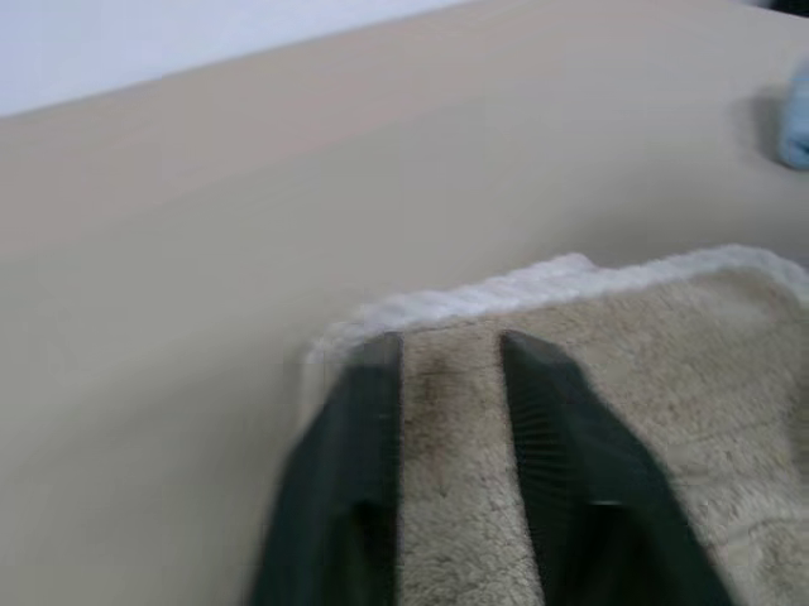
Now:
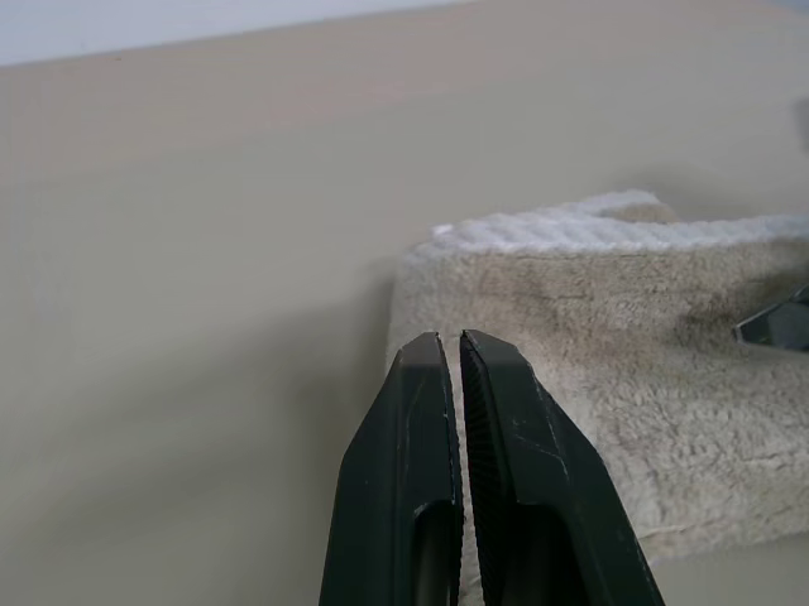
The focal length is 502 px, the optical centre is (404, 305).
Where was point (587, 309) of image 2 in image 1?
hidden
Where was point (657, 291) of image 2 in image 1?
hidden
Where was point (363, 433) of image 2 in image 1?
on the gripper
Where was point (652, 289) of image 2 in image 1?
hidden
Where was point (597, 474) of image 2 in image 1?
on the gripper
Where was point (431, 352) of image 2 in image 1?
on the gripper
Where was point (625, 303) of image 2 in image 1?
hidden
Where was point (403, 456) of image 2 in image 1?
on the gripper
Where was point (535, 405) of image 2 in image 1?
on the gripper
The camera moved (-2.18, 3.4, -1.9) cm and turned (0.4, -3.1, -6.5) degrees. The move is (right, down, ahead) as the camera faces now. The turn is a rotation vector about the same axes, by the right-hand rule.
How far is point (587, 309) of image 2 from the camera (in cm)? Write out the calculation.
In image 1: hidden, so can't triangulate
Depth by eye ≈ 14.6 cm
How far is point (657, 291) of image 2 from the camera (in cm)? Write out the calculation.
In image 1: hidden, so can't triangulate
Depth by eye ≈ 15.0 cm
